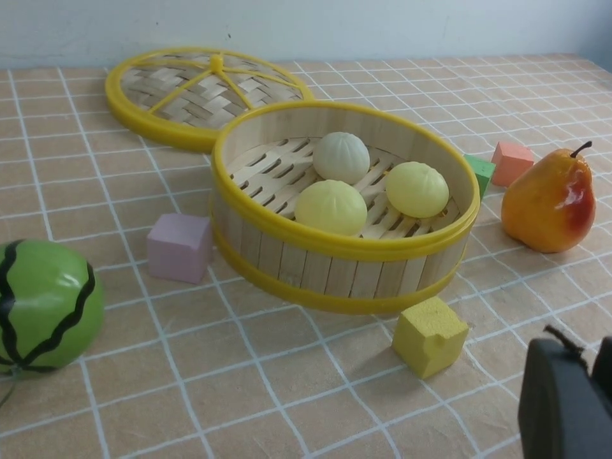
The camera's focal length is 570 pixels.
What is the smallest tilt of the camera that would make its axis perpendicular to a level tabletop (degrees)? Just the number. 54
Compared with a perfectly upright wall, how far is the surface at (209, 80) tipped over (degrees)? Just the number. 80
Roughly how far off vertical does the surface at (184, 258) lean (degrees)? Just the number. 4
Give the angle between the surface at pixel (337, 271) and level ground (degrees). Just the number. 86
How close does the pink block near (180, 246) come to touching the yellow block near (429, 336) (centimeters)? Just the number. 14.1
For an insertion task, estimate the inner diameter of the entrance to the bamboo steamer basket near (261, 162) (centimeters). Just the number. 20.9
